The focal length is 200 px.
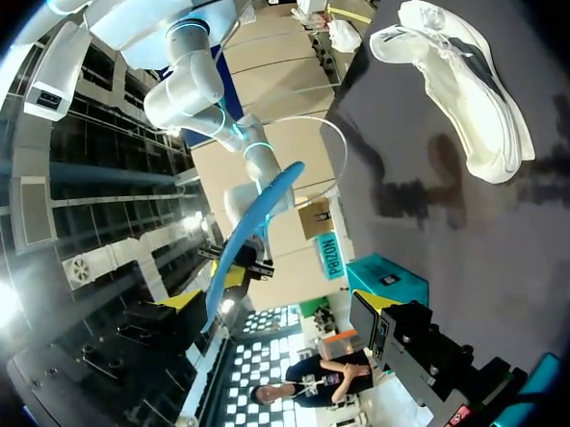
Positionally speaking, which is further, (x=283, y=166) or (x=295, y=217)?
(x=295, y=217)

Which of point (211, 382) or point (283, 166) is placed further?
point (211, 382)

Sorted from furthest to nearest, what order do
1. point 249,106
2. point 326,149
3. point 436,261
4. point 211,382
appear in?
point 211,382, point 249,106, point 326,149, point 436,261

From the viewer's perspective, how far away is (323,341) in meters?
2.67

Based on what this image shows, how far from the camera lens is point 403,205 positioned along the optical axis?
0.48 meters

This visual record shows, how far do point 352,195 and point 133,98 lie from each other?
7.84 meters

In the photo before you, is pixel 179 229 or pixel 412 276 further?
pixel 179 229

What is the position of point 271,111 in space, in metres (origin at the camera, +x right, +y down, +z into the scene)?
(-0.149, -1.140, 2.058)

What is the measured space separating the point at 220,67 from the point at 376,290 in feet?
6.55

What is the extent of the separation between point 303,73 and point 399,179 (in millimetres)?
2231

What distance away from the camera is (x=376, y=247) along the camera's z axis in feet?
2.42

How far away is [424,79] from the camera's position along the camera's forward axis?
0.24 meters

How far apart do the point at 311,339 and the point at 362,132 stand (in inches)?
321.93

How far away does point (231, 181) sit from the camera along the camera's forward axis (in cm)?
218.4

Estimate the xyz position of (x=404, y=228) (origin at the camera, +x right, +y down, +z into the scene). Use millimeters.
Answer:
(337, 41, 500)

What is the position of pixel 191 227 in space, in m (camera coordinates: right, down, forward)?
(-3.628, 0.534, 7.286)

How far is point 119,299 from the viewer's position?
3.41 meters

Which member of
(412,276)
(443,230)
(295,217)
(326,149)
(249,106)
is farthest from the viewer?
(295,217)

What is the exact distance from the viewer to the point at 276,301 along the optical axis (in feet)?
8.82

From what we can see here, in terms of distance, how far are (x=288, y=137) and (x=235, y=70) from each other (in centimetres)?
108.9

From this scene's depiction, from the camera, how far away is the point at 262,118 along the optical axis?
6.778ft

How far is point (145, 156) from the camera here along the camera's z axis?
5572 millimetres

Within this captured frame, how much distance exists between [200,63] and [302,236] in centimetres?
233.4
